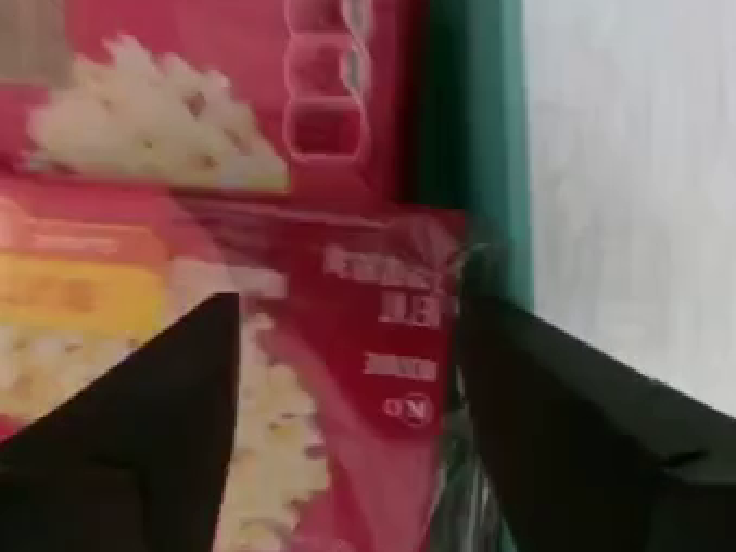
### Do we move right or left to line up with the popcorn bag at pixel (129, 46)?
left

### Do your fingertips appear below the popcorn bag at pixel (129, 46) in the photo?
yes

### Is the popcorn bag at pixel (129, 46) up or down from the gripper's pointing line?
up

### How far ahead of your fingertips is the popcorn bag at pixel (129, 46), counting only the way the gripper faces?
2.6 cm

